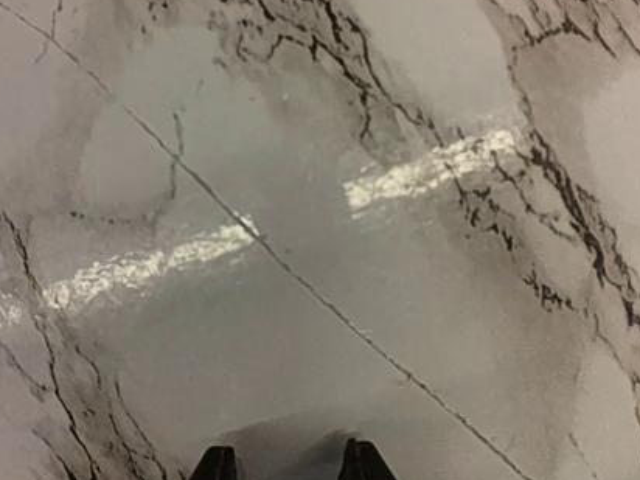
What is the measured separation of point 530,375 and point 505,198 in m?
0.036

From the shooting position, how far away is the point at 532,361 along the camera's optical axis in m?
0.100

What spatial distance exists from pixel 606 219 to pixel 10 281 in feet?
0.402

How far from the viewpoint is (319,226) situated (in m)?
0.098

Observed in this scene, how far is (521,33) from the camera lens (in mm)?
99

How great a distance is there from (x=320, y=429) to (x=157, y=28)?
84 millimetres

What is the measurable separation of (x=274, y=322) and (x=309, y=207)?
0.87 inches

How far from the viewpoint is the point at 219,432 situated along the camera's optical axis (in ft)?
0.323

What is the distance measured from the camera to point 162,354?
0.098 metres

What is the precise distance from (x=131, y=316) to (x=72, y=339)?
0.045ft

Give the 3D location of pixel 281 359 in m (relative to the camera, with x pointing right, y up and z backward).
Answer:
(-0.007, -0.022, -0.098)

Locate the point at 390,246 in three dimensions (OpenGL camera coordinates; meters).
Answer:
(0.013, -0.001, -0.099)

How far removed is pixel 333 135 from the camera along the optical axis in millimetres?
98

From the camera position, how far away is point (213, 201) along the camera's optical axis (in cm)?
9.7

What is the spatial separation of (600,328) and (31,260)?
0.382 feet

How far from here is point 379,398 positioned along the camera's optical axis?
9.9 centimetres

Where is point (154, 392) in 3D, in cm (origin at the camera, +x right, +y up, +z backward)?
(-3.2, -3.0, -9.8)

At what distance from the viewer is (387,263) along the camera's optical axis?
9.9cm
